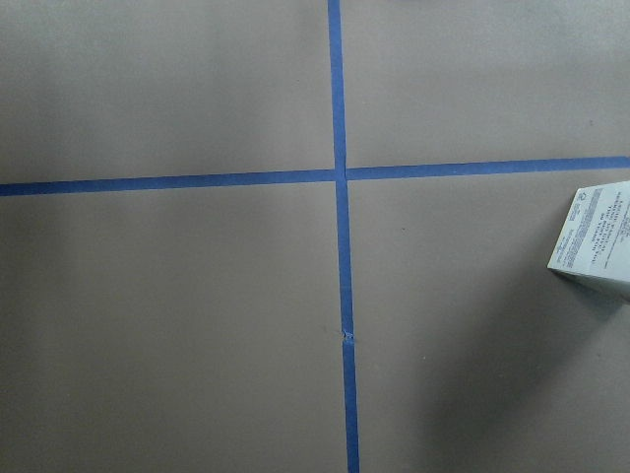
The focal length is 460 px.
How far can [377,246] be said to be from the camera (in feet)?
1.24

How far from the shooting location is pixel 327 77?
37.4 cm

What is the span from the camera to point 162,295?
0.38 meters

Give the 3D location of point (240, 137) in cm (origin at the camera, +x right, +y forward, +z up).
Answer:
(-6.1, 37.7, 8.4)

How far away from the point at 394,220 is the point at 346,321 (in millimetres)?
93

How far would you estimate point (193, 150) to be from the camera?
1.239 ft

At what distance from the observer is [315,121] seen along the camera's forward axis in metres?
0.38

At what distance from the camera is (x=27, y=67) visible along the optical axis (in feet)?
1.24

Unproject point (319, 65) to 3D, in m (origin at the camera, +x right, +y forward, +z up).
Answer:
(0.003, 0.374, 0.142)

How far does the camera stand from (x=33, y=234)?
0.38 meters

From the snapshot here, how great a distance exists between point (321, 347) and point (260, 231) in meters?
0.11

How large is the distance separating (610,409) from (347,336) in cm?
22.6

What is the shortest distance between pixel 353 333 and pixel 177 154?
20.8cm

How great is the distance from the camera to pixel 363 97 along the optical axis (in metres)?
0.37

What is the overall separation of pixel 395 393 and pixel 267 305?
12.9 centimetres

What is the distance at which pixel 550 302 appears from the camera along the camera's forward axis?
0.38 metres

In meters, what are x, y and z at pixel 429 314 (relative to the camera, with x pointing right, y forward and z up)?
(0.094, 0.378, -0.062)

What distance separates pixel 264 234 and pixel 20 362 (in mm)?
234
